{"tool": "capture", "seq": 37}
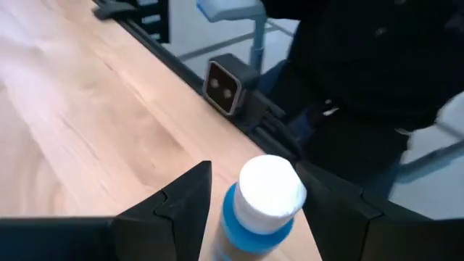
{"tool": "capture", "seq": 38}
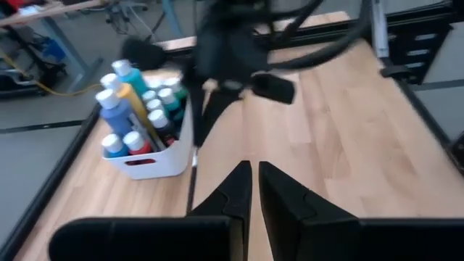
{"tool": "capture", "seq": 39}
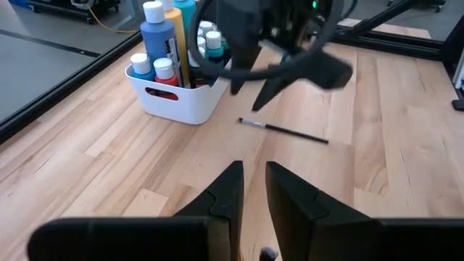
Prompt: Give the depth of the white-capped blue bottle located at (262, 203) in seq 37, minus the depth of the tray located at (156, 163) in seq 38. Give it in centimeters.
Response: -32.9 cm

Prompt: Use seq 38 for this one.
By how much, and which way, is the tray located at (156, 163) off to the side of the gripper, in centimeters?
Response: left by 14.7 cm

